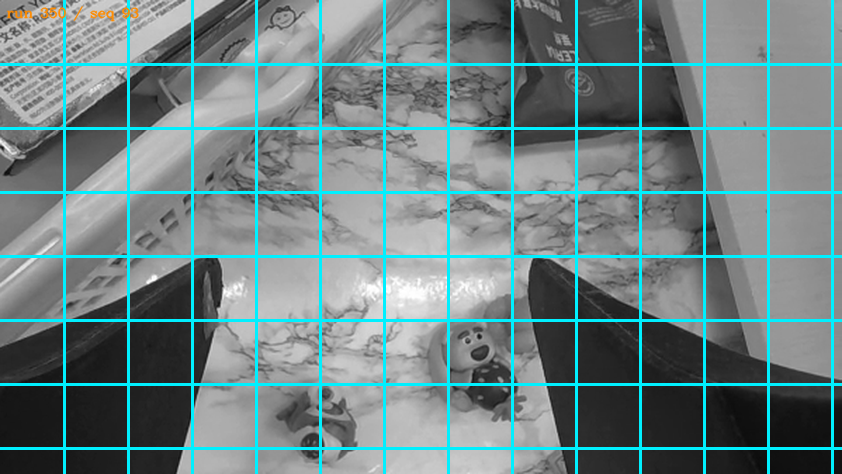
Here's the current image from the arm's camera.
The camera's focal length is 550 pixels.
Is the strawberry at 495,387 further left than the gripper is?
no
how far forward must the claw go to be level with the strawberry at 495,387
5.3cm
